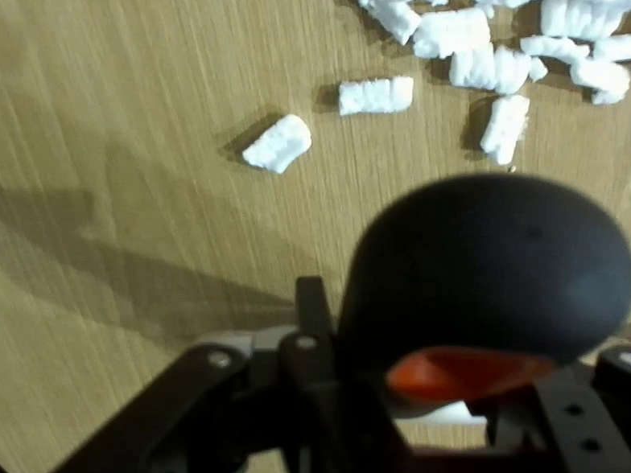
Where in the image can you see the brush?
(489,271)

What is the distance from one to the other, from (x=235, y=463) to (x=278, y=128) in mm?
183

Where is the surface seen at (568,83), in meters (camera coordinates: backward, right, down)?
(-0.269, 0.110, -0.067)

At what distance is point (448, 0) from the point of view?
25.0 cm

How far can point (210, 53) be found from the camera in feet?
0.85

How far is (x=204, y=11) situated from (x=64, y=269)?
0.16m

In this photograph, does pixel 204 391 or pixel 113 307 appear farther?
pixel 113 307

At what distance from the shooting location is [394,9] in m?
0.24

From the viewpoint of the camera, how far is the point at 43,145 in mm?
280

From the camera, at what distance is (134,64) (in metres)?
0.26

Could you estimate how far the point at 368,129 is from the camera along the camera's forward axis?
27.9 centimetres

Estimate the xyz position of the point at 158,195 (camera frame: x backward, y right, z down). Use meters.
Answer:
(-0.295, -0.080, -0.021)

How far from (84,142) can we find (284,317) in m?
0.14

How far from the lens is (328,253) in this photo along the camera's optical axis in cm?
31.4

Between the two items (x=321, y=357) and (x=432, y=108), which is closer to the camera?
(x=321, y=357)

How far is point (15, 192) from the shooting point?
0.962ft

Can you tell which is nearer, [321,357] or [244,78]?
[321,357]

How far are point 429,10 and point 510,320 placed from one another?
199 millimetres
